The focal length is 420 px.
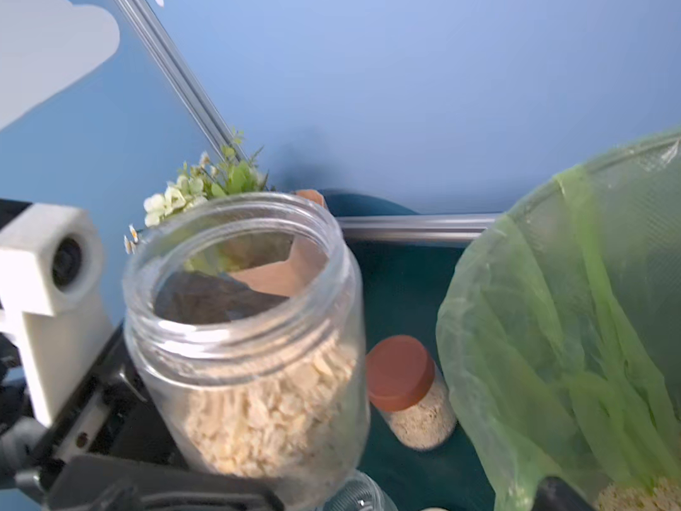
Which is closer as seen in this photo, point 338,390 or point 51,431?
point 338,390

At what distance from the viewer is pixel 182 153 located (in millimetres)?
811

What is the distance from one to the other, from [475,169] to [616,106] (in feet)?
0.593

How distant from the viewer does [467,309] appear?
25.8 centimetres

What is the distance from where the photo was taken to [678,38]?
1.322 feet

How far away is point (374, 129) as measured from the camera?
65.4 cm

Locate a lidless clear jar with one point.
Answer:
[250,356]

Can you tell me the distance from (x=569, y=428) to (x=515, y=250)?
160 mm

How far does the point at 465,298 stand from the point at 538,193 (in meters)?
0.098

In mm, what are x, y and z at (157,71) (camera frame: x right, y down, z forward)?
(-335, -311, 766)

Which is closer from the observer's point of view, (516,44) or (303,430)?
(303,430)

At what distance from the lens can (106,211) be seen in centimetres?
72.0

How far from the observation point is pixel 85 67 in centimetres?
68.0

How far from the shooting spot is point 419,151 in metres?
0.639

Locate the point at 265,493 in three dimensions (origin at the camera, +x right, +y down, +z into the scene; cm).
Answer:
(-2.7, 8.0, 15.0)

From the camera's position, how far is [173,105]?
0.792m

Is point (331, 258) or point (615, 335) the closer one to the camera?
point (331, 258)

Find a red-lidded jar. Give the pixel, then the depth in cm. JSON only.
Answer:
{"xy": [410, 389], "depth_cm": 44.6}

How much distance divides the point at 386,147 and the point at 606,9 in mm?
315
